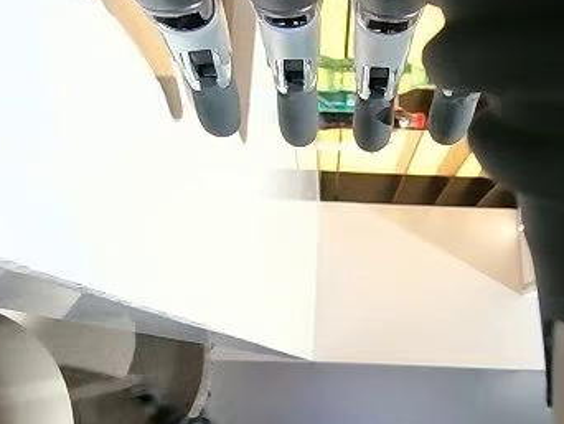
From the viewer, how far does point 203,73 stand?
143 millimetres

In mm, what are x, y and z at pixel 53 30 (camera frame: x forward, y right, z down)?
(125, -51, -40)

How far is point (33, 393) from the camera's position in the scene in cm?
32.4

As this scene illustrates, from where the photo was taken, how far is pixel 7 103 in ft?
0.36

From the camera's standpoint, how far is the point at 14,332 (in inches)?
13.26

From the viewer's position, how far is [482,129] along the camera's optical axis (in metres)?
0.06

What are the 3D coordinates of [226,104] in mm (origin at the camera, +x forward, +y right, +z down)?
(161, -16, -32)

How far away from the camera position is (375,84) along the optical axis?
6.14 inches

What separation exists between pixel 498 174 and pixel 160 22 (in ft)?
0.27

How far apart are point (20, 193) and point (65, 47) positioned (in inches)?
1.54

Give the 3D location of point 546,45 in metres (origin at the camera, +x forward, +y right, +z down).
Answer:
(0.050, 0.026, -0.016)

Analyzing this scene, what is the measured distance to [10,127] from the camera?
11.0cm

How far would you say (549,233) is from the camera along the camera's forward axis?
0.06m

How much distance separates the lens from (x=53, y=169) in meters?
0.12
